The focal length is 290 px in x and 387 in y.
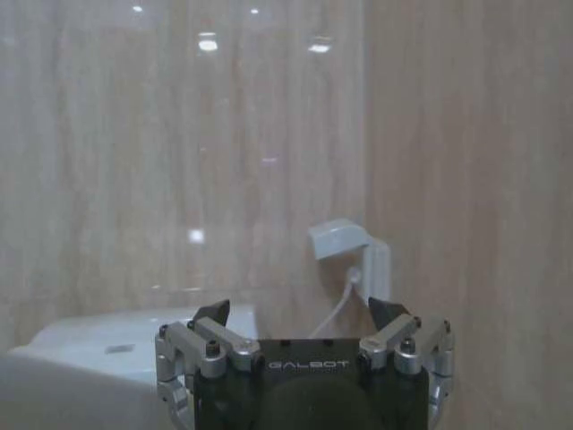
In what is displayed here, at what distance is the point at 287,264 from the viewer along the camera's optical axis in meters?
0.62

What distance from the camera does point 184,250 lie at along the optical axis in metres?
0.60

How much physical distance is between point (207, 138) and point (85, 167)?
0.810 feet

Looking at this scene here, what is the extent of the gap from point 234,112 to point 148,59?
18.6cm

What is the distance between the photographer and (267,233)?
61.0cm

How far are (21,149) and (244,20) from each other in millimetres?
482

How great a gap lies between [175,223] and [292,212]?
243 millimetres

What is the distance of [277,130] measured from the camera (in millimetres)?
600

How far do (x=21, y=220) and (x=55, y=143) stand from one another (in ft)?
0.45

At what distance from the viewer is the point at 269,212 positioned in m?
0.61

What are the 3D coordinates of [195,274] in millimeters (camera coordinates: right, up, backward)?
(-195, -89, -601)

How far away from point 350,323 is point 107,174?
1.844 ft

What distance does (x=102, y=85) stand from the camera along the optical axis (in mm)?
573

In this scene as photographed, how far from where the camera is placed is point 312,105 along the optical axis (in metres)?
0.60

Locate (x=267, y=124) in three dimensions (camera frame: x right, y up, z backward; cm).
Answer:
(-4.5, 14.3, -59.9)

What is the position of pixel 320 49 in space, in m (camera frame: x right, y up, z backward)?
(0.065, 0.258, -0.595)

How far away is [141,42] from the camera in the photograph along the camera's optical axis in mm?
574

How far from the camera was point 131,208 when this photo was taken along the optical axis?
23.14 inches
